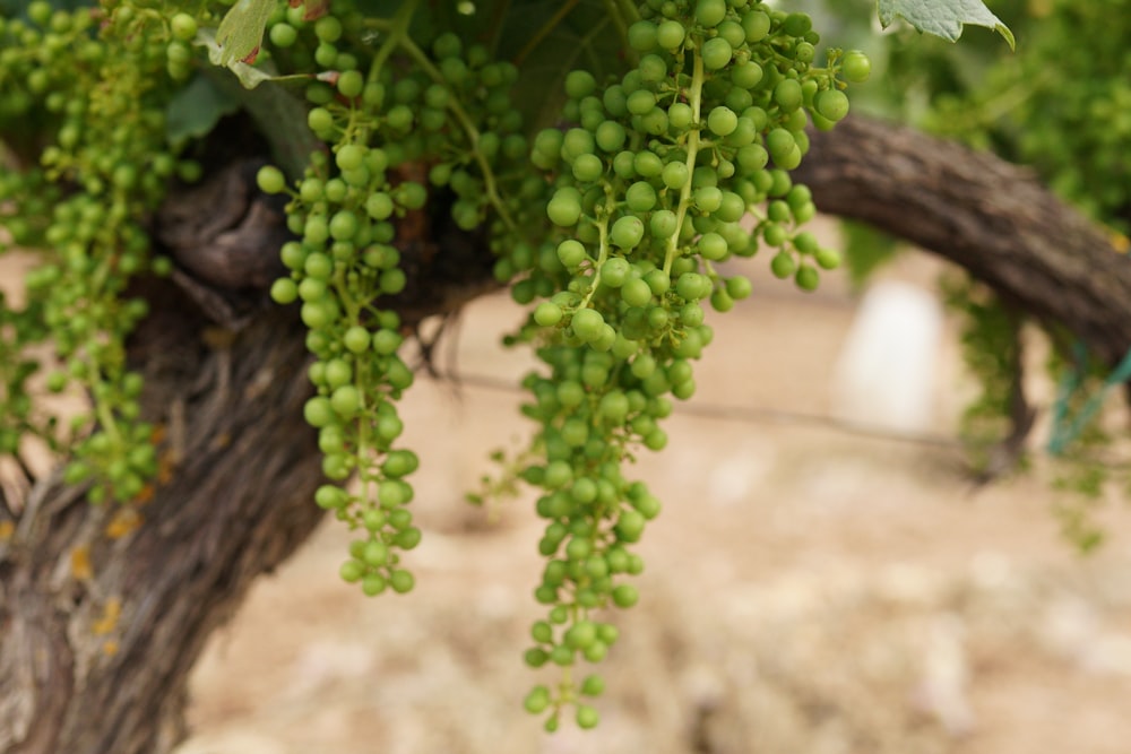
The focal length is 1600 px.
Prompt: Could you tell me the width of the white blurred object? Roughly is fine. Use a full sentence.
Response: Measured across, the white blurred object comes to 15 centimetres.

